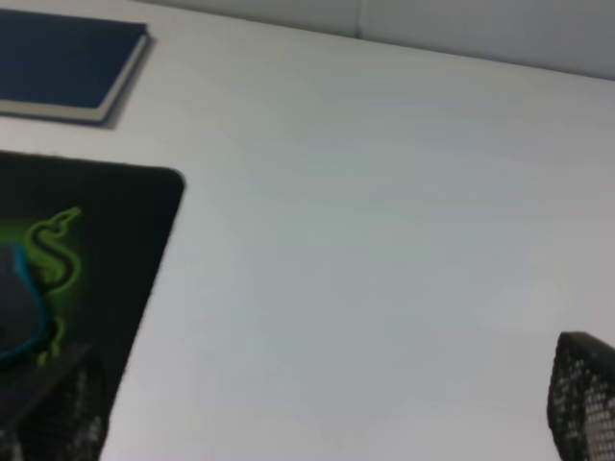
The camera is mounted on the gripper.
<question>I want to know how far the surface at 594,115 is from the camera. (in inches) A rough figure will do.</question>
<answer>24</answer>
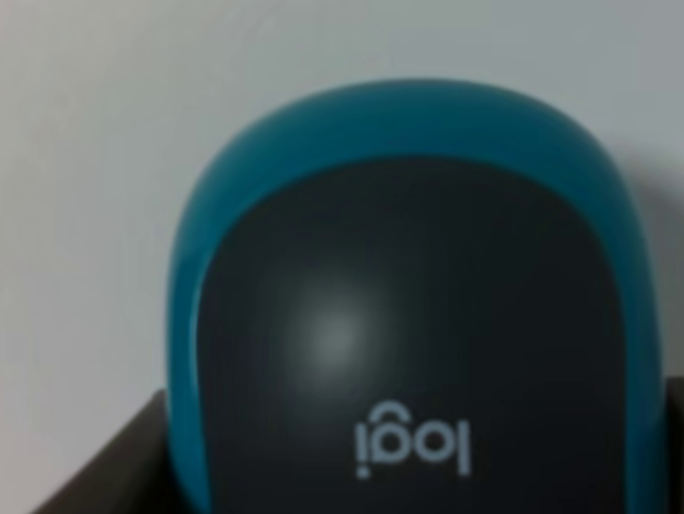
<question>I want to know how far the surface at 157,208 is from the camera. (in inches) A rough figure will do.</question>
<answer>6</answer>
